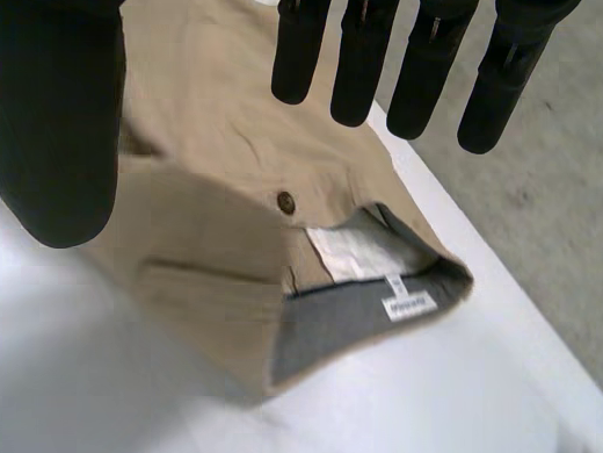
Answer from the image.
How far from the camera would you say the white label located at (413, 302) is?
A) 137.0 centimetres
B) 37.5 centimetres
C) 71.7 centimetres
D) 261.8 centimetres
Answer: B) 37.5 centimetres
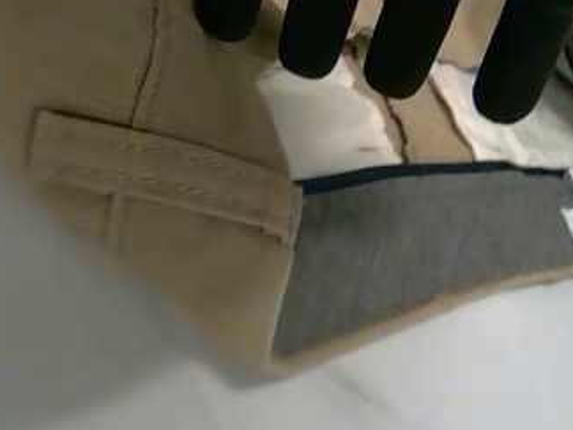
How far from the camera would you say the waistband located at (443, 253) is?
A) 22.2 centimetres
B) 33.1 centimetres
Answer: A) 22.2 centimetres
